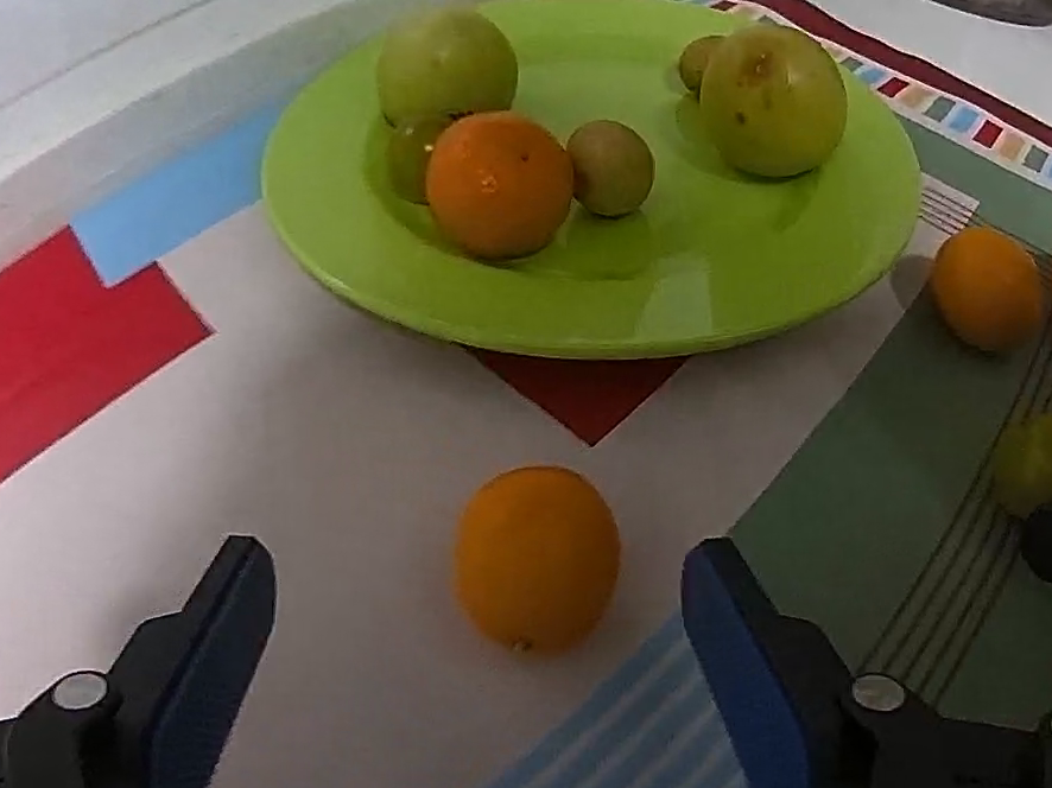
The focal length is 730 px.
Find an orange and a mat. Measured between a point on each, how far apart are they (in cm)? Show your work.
Orange: pixel (537, 558), depth ≈ 12.2 cm
Mat: pixel (36, 338), depth ≈ 20.7 cm
Difference across the image ≈ 15.9 cm
Depth difference = 20.7 − 12.2 = 8.5 cm
Straight-line distance = √(difference across the image² + depth difference²) = √(15.9² + 8.5²) = 18.0 cm
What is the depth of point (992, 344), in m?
0.160
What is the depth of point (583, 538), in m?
0.125
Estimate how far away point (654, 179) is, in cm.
22.6
